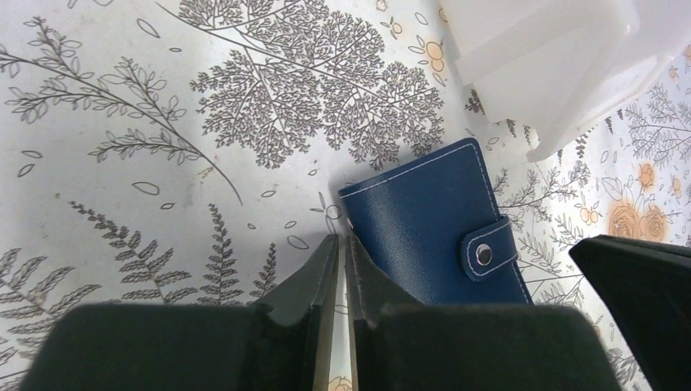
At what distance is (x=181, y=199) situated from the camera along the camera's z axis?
5.04 inches

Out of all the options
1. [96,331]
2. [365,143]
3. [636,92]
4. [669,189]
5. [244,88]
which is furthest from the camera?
[669,189]

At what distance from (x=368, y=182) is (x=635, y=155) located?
241mm

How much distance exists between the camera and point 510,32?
0.507 ft

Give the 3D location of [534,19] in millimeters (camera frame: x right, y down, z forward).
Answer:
(78, -74, 144)

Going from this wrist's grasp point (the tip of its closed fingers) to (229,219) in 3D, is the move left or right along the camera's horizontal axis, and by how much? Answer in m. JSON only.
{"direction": "left", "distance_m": 0.043}

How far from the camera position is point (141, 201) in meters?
0.123

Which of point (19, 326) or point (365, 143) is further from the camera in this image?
point (365, 143)

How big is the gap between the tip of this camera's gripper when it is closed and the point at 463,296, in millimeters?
61

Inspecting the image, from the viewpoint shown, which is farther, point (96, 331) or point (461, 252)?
point (461, 252)

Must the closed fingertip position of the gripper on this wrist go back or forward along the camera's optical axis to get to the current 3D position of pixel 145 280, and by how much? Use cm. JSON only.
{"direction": "back", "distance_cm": 2.8}

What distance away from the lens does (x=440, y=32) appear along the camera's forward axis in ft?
0.617

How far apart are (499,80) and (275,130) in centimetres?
11.5

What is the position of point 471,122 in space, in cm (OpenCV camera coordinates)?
(6.9, -4.2, 19.3)

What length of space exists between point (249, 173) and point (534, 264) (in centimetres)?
17.0

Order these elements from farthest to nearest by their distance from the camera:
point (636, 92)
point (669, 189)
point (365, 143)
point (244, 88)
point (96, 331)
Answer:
point (669, 189) → point (636, 92) → point (365, 143) → point (244, 88) → point (96, 331)

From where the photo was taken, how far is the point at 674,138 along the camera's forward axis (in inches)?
11.44

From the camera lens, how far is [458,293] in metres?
0.157

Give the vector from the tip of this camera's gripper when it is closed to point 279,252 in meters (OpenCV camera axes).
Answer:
(-0.025, 0.003, -0.007)

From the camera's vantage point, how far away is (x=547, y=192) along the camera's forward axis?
21.5 centimetres

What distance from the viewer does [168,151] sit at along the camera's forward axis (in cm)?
12.7

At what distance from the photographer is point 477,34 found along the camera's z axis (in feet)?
0.580

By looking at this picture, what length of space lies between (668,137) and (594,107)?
17.7 cm

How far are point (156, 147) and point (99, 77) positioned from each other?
0.029 meters

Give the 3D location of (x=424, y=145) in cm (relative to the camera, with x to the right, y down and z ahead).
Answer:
(3.9, -2.7, 17.8)

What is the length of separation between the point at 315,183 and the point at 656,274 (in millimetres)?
135

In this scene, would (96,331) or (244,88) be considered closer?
(96,331)
